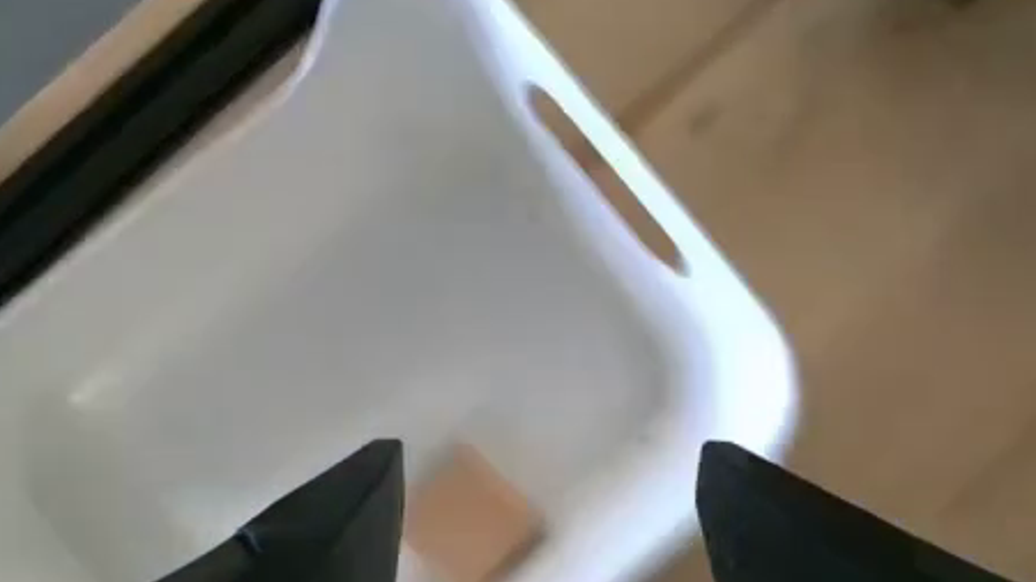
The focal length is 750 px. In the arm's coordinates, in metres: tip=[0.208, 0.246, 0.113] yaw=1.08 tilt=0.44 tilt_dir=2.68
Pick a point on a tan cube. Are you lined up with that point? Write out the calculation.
Tan cube: pixel (473, 523)
Spot straight below the gripper: (535, 446)
Gap right in the picture ≈ -0.018 m
Gap up in the picture ≈ -0.020 m
Picture right, in the arm's axes = (cos(yaw), sin(yaw)) = (cos(1.08), sin(1.08)) = (0.471, 0.882)
Picture up, in the arm's axes = (-sin(yaw), cos(yaw)) = (-0.882, 0.471)
Move = gap right × picture right + gap up × picture up = -0.018 × (0.471, 0.882) + (-0.020) × (-0.882, 0.471) = (0.009, -0.025) m
Goal = tip + move = (0.208, 0.246) + (0.009, -0.025) = (0.217, 0.221) m
Length of the move = √(0.009² + (-0.025)²) = 0.027 m
Lined up (within 0.02 m)? 0.027 ≥ 0.02, so no
